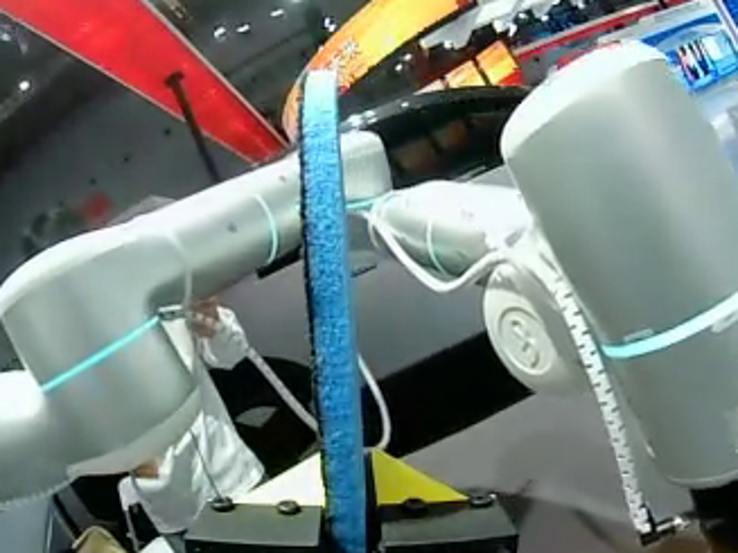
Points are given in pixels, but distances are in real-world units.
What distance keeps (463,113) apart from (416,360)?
4.680ft

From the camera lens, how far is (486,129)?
102.95 inches

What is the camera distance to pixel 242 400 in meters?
2.676

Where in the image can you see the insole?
(337, 441)

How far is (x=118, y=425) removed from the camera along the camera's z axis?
31.4 cm

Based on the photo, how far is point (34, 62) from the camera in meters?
4.720

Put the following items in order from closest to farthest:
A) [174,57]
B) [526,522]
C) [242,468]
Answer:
[526,522] < [242,468] < [174,57]

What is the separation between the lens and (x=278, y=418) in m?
2.665

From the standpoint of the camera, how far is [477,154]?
2.674 meters

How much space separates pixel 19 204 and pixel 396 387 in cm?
646.5

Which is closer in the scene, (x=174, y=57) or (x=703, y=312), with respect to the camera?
(x=703, y=312)

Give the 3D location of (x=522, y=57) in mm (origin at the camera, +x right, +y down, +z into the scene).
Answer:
(2390, -3376, 6591)

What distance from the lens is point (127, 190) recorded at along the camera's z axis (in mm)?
6095

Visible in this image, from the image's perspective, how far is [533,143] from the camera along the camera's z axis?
180 millimetres

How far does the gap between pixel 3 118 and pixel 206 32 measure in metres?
3.265

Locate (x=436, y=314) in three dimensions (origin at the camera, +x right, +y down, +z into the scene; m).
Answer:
(0.378, 0.212, 2.654)

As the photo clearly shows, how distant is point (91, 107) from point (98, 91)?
0.298 meters

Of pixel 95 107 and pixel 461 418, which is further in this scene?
pixel 95 107
